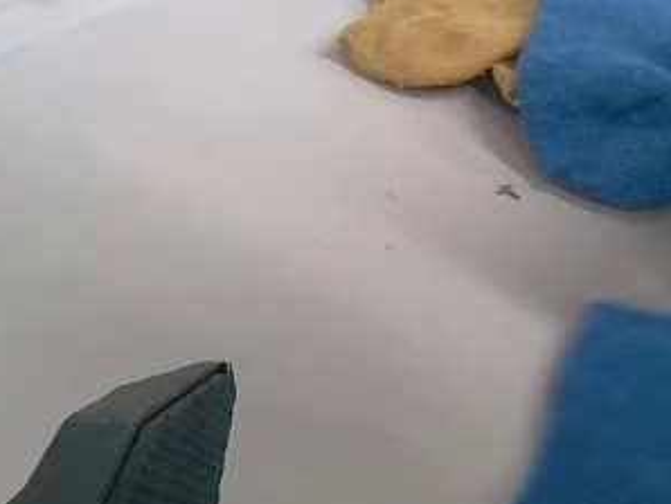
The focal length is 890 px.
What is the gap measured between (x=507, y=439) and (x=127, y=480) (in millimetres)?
140

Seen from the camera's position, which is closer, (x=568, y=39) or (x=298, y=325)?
(x=298, y=325)

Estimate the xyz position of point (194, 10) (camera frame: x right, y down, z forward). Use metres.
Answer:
(-0.054, -0.094, 0.361)

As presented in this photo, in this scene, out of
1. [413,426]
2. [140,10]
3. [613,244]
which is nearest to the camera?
[413,426]

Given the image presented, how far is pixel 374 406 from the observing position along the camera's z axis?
205mm

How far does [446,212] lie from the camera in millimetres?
271

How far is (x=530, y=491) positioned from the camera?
183 millimetres

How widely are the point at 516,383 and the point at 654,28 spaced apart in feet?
0.555

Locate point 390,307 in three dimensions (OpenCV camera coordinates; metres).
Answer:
(0.015, 0.015, 0.233)

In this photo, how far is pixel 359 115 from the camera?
12.24 inches

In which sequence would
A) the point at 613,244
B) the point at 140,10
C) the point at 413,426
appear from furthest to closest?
the point at 140,10 → the point at 613,244 → the point at 413,426

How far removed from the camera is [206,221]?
0.837 ft

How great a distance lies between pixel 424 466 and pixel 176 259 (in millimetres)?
91

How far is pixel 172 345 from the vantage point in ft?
0.707

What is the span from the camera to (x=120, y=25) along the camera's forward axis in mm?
344

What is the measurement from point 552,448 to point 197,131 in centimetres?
15.9

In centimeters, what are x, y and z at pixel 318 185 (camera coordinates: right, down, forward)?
(-0.5, -2.0, 27.6)

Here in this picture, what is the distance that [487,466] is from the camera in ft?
0.626

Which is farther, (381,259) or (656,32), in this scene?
(656,32)

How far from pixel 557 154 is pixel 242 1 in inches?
6.07

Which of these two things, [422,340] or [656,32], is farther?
[656,32]

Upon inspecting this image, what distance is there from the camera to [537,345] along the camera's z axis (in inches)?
8.87

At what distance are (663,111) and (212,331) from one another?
16.1cm
